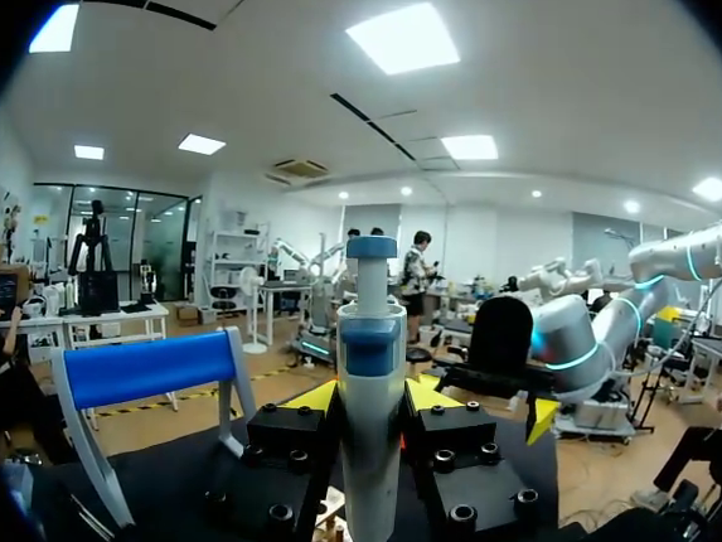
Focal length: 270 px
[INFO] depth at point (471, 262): 4.889 meters
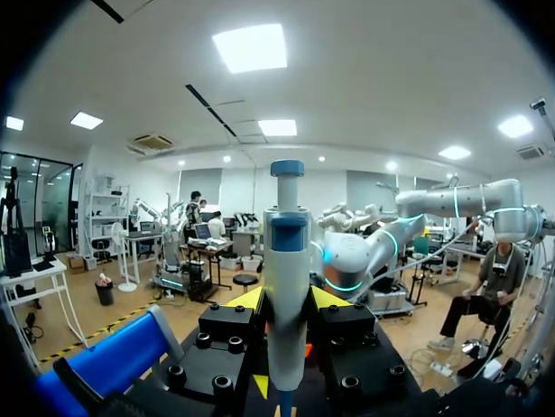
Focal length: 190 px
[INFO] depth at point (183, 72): 1.477 meters
